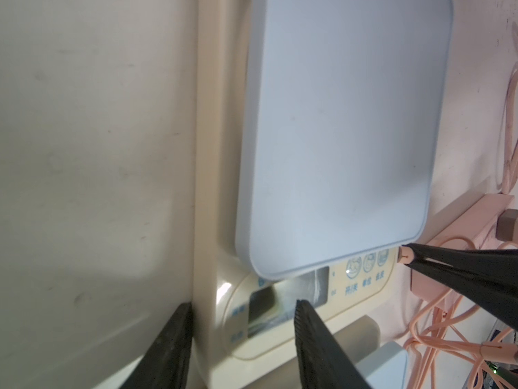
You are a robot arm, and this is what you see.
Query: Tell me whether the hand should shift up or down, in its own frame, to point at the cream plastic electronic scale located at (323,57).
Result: up
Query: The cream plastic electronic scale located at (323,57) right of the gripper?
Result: yep
